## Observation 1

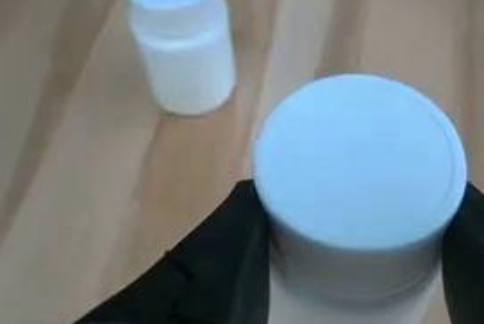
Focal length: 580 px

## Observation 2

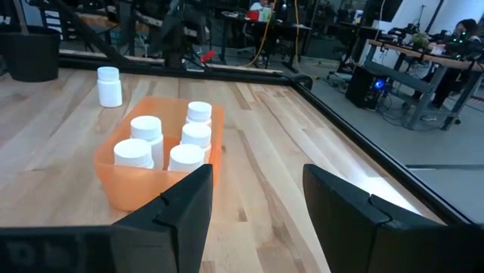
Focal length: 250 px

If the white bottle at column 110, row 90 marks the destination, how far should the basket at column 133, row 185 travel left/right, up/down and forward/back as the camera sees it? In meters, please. 0.141 m left / 0.134 m up / 0.220 m forward.
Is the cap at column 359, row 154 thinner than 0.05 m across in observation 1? Yes.
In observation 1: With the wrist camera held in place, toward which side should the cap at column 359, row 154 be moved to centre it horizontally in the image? Left.
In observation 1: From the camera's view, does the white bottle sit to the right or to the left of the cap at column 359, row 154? Left.
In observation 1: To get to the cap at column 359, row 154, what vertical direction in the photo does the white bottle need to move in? Down.
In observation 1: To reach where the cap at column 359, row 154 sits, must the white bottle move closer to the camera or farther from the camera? Closer.
